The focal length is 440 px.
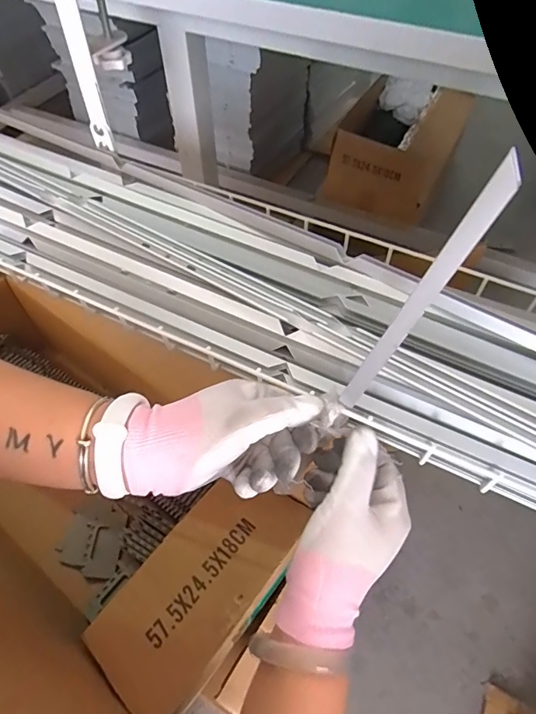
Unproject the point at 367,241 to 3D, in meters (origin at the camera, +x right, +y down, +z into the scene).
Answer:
(0.095, -0.111, 0.429)

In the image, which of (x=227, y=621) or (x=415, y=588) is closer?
(x=227, y=621)

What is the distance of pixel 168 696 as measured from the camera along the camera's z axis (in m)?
0.393

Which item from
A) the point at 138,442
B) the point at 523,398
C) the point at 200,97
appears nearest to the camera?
the point at 138,442

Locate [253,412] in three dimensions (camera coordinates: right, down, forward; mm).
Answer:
(-9, 36, 291)

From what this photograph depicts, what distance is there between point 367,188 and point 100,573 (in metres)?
0.964

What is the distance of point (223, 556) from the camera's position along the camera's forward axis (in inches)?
18.45

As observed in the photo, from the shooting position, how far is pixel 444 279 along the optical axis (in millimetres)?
224

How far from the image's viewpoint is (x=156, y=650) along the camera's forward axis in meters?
0.420

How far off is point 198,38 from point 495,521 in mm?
878

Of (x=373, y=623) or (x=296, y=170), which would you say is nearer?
(x=373, y=623)

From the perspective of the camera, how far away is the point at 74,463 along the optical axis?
0.947 ft

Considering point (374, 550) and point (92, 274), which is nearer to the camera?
point (374, 550)

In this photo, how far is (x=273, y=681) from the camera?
0.278 m

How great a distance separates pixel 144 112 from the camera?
1252 millimetres

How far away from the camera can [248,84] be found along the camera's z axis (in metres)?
1.059

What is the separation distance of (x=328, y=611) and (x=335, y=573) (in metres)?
0.022

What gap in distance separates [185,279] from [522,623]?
2.599 ft

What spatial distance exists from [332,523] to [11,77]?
1.709 metres

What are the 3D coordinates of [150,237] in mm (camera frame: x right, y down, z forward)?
(-105, -107, 396)

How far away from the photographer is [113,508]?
64.2cm

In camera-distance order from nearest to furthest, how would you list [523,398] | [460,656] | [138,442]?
[138,442]
[523,398]
[460,656]

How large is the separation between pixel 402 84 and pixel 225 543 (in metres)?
1.222
